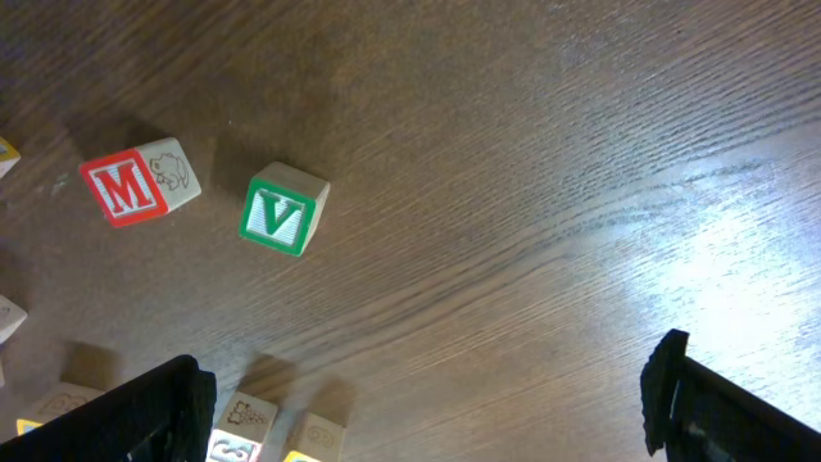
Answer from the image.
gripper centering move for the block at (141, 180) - Left 11.4 centimetres and up 1.7 centimetres
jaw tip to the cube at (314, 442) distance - 19.1 centimetres
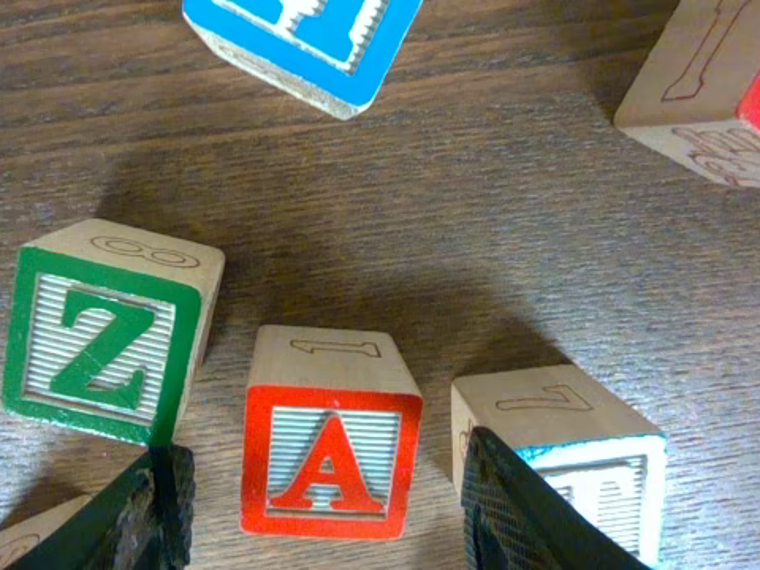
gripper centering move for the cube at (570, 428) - Right 5.0 centimetres and up 0.7 centimetres
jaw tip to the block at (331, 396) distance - 1.8 centimetres
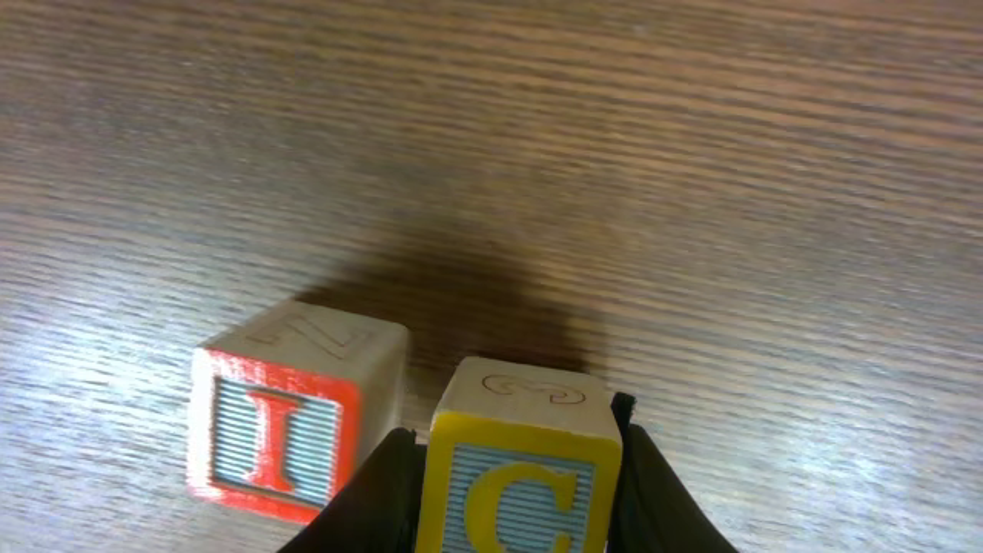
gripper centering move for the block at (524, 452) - Right 0.6 centimetres and up 1.6 centimetres
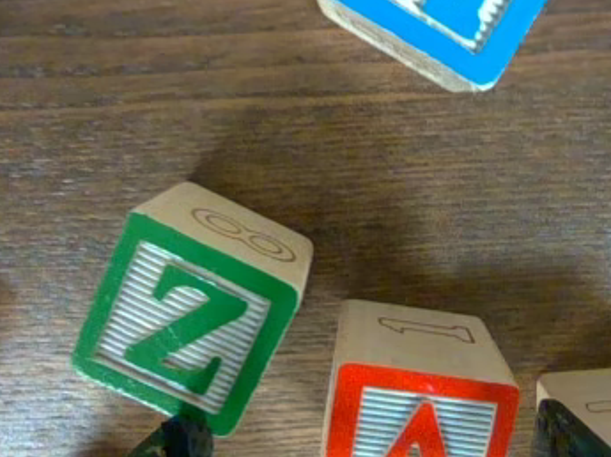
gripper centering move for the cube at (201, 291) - Left 2.3 centimetres and up 2.5 centimetres
